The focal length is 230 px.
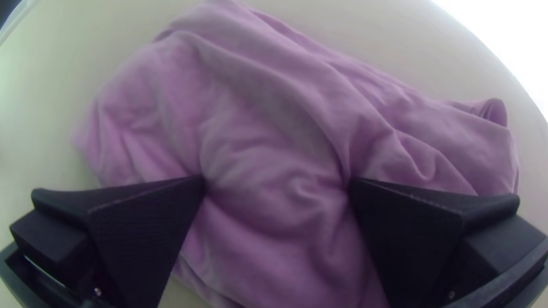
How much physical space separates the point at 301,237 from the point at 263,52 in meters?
0.085

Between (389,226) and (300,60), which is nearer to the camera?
(389,226)

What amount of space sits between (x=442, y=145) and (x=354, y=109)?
5.3 centimetres

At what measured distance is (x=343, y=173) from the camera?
0.094m

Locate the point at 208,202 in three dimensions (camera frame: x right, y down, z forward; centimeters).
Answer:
(-2.8, 2.1, 9.7)

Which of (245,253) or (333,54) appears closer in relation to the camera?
(245,253)

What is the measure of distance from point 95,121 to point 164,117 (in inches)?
1.77

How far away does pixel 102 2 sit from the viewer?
5.39 inches

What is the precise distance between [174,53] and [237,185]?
78mm

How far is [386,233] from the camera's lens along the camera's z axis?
72 mm

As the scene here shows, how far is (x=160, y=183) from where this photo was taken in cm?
7.3

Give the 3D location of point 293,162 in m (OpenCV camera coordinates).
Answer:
(0.008, 0.003, 0.093)

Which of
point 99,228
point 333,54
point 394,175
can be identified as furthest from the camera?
point 333,54

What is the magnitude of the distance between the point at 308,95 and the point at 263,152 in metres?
0.031

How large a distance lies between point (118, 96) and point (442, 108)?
17.4 centimetres

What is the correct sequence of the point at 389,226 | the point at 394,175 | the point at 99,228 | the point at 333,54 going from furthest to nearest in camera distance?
the point at 333,54
the point at 394,175
the point at 389,226
the point at 99,228

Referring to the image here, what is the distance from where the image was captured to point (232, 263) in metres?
0.085

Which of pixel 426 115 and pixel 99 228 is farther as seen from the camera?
pixel 426 115

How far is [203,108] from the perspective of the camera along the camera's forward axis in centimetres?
10.1

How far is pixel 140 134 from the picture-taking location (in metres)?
0.099

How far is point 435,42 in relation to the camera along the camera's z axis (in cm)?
13.4

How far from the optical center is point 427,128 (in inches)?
3.82

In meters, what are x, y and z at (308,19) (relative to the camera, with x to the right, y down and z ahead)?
(0.023, -0.087, 0.131)
